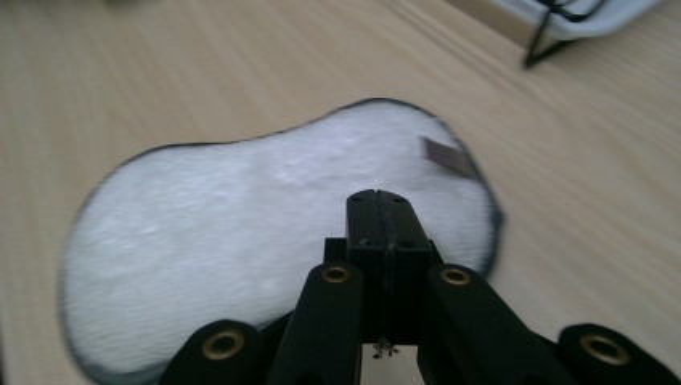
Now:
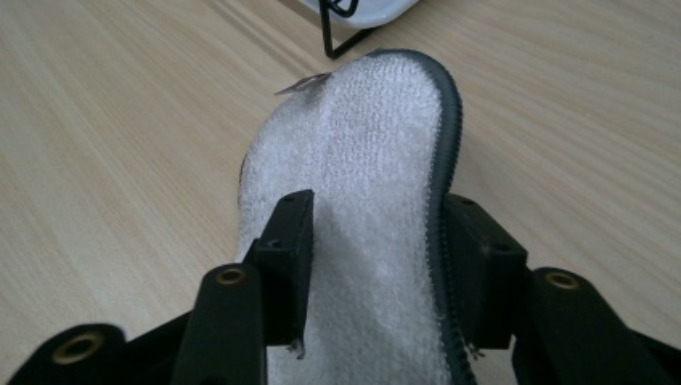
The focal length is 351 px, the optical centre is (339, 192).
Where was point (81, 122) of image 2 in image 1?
[269, 102]
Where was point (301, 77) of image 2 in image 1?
[493, 83]
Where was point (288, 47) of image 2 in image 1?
[474, 53]
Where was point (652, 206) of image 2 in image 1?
out of view
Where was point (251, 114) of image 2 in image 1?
[443, 113]
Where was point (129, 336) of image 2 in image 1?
hidden
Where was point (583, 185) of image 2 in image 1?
out of view
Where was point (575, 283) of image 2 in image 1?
on the gripper
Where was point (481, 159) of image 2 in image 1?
out of view
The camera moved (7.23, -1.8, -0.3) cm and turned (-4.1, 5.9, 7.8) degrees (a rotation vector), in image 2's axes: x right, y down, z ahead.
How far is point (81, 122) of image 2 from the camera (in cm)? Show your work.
Match in image 1: (269, 102)
Lens distortion: small
Corrected for the turn = (269, 102) rotated by (4.1, -5.9, -7.8) degrees = (215, 85)
Disparity in x = 215 − 81 = 134 px
Pixels from centre = 215 − 339 = -124 px
Depth = (focal length × move right − pixels from centre × move ahead) ÷ disparity = (351 × 7.23 − (-124) × (-0.3)) ÷ 134 = (2537.73 − 37.2) ÷ 134 = 2500.53 ÷ 134 = 18.7 cm
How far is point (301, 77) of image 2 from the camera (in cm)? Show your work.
Match in image 1: (493, 83)
Lens distortion: small
Corrected for the turn = (493, 83) rotated by (4.1, -5.9, -7.8) degrees = (438, 42)
Disparity in x = 438 − 301 = 137 px
Pixels from centre = 438 − 339 = 99 px
Depth = (focal length × move right − pixels from centre × move ahead) ÷ disparity = (351 × 7.23 − 99 × (-0.3)) ÷ 137 = (2537.73 − (-29.7)) ÷ 137 = 2567.43 ÷ 137 = 18.7 cm
